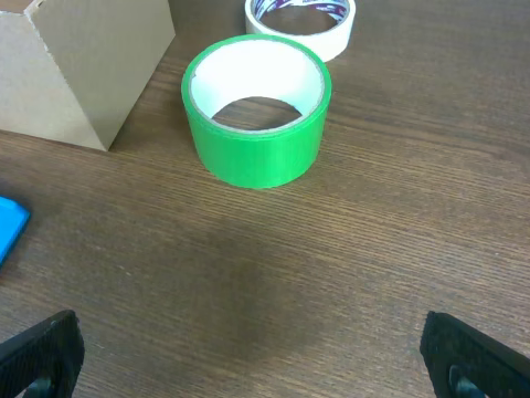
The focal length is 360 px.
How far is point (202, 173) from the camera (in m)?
0.244
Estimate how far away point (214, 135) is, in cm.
20.0
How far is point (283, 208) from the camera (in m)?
0.229
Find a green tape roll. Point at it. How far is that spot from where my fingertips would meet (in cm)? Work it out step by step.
Where the fingertips would meet: at (254, 329), depth ≈ 9.5 cm
Green tape roll: at (258, 111), depth ≈ 27.0 cm
Ahead = object depth - fingertip depth = 27.0 - 9.5 = 17.5 cm
Right of the fingertips ≈ 0.3 cm
Down from the fingertips ≈ -10.0 cm
Total distance = sqrt(ahead^2 + right^2 + down^2) = sqrt(17.5^2 + 0.3^2 + (-10.0)^2) = 20.2 cm
